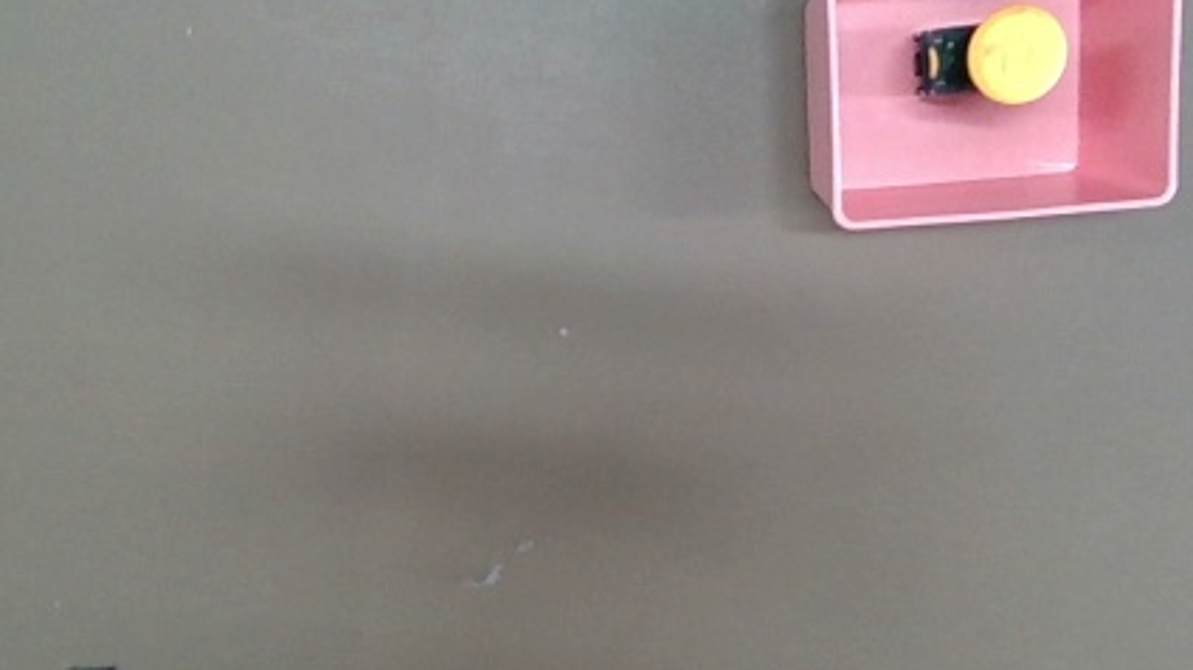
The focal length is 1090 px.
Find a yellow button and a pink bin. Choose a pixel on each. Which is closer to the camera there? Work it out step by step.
Yellow button: pixel (1019, 43), depth ≈ 43.2 cm
Pink bin: pixel (1095, 147), depth ≈ 50.5 cm
Compare the depths: 43.2 < 50.5
Closer to the camera: yellow button
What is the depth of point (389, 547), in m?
0.56
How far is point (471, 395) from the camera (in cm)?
54.7
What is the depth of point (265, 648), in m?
0.57
